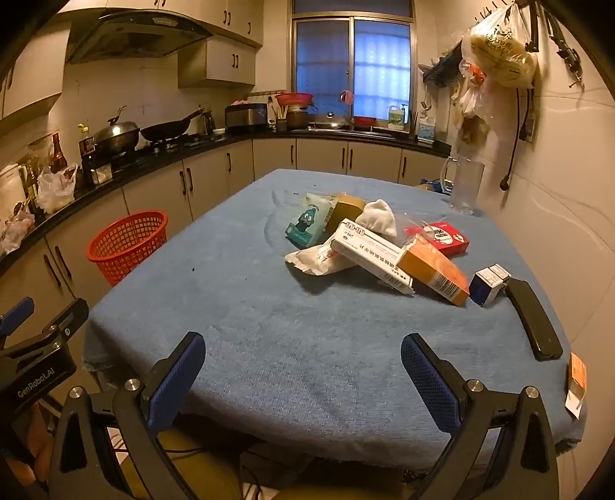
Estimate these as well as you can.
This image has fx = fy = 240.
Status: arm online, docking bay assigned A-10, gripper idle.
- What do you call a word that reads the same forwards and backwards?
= A word that reads the same both ways is called a palindrome.
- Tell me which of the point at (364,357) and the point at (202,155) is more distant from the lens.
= point at (202,155)
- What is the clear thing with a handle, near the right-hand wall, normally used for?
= Holding or pouring drinks
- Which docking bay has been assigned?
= The assigned docking bay is A-10.
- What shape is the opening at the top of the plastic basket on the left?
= Round
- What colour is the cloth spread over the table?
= Blue
